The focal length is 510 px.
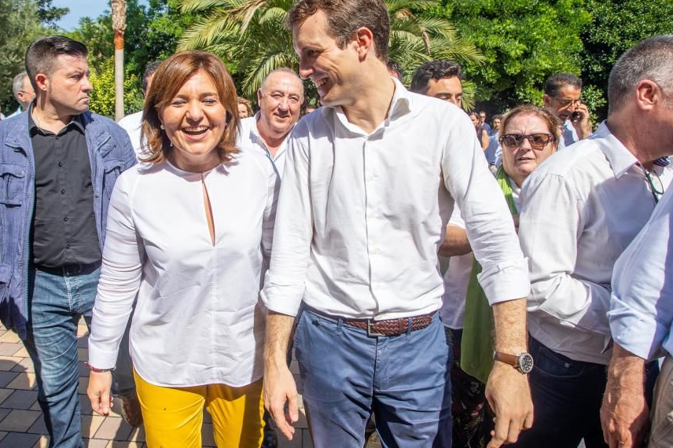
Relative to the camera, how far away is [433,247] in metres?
1.79

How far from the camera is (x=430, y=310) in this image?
1819mm

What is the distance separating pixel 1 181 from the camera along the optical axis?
244 centimetres

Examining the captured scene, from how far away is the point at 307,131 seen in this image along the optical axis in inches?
71.3

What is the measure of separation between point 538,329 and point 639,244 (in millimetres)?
600

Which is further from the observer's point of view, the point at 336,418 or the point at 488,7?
the point at 488,7

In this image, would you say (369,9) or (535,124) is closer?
(369,9)

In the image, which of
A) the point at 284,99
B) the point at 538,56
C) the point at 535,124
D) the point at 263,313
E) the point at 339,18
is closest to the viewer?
the point at 339,18

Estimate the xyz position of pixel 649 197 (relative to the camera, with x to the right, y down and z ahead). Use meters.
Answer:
(1.15, -0.10, 1.87)

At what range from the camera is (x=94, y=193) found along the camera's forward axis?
8.44 ft

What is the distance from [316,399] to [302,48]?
1232 millimetres

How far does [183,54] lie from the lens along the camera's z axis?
2.00m

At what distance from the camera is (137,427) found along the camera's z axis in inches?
125

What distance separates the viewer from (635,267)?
5.11ft

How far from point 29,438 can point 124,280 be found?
176cm

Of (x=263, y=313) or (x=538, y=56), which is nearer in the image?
(x=263, y=313)

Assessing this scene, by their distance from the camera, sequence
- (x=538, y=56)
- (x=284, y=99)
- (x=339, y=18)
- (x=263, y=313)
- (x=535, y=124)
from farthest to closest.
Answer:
1. (x=538, y=56)
2. (x=284, y=99)
3. (x=535, y=124)
4. (x=263, y=313)
5. (x=339, y=18)

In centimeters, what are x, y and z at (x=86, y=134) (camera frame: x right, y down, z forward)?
(-130, -46, 263)

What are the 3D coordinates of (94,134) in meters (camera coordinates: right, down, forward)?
(-1.26, -0.46, 2.63)

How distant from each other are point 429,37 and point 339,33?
13947 mm

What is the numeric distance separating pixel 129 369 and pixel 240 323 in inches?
52.5

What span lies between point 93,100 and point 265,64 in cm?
957

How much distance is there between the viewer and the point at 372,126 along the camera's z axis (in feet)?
5.68
